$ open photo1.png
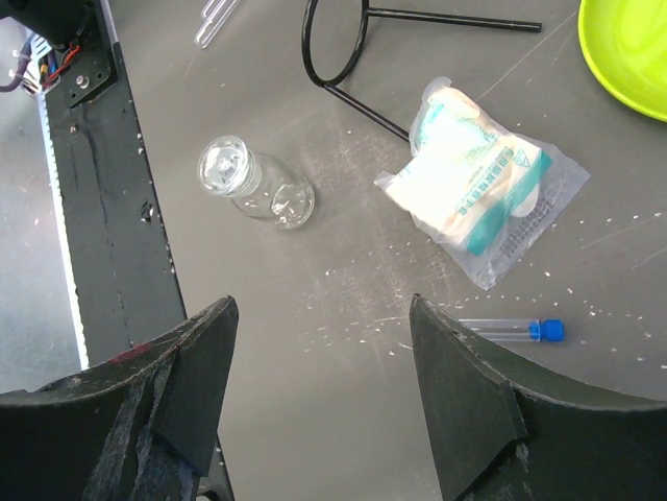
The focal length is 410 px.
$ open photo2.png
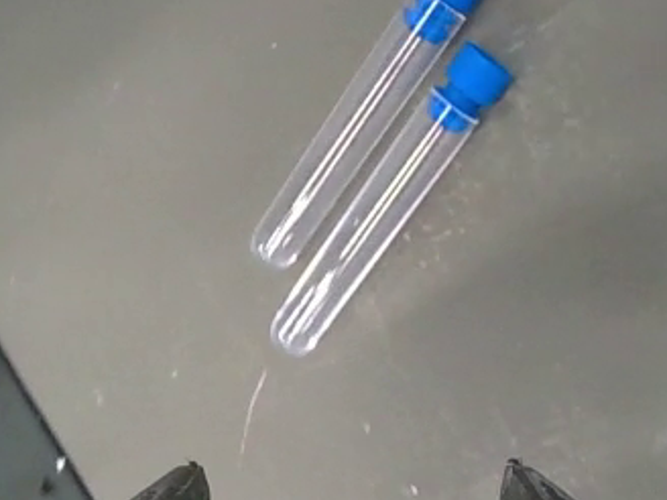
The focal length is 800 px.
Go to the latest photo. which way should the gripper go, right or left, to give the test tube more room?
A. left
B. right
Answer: A
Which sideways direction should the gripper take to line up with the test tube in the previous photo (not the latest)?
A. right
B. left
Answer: A
